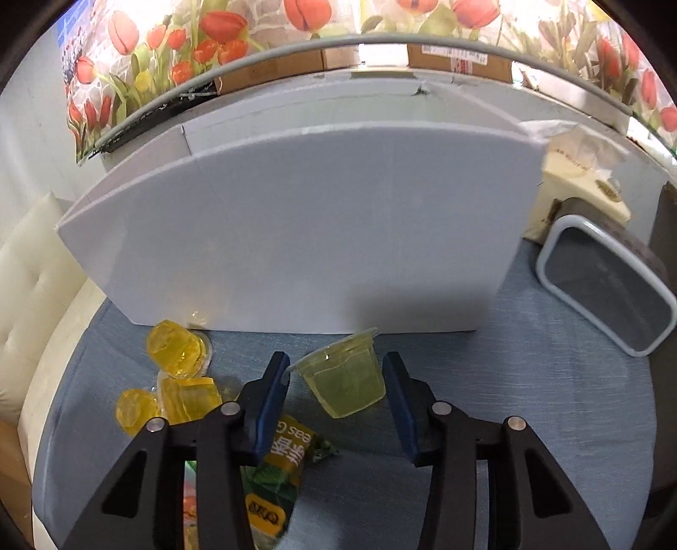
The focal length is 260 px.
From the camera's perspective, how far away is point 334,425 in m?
0.123

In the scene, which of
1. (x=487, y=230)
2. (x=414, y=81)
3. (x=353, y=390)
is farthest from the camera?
(x=414, y=81)

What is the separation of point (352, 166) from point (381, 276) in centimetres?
5.3

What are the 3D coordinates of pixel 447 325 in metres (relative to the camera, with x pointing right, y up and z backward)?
(0.067, -0.020, -0.142)

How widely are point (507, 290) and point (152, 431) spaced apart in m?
0.213

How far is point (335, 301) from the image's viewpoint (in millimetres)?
130

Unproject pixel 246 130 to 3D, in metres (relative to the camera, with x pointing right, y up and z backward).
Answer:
(-0.097, 0.177, -0.235)

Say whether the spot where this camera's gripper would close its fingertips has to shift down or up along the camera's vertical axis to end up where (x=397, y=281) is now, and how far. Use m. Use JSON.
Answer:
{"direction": "up", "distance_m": 0.041}

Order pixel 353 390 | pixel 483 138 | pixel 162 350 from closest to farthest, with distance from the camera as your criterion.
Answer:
pixel 483 138 → pixel 353 390 → pixel 162 350

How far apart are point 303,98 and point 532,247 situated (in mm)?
260

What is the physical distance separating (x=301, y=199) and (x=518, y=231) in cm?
8.7

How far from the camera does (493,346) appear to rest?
0.137 m

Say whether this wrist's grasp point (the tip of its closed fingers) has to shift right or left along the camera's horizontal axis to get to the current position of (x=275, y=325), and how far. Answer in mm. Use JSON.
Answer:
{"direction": "left", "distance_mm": 37}

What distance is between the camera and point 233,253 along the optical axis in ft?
0.354

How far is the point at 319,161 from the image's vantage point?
7.4 cm

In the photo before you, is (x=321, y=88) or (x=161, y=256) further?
(x=321, y=88)

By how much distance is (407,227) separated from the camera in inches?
3.61

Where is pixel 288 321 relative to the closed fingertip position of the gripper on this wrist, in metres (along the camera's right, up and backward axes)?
(-0.028, 0.019, -0.021)

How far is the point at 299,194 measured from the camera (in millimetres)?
84

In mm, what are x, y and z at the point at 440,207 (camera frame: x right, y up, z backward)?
(37, 29, -83)

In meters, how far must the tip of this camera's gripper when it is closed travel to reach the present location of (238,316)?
0.067

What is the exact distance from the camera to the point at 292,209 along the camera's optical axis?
0.292 ft

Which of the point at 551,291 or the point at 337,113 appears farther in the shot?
the point at 337,113

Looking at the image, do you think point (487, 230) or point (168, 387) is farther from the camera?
point (168, 387)

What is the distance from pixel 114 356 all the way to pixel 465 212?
0.894 feet

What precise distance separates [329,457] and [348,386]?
0.043 m

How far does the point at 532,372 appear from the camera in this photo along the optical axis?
0.120m
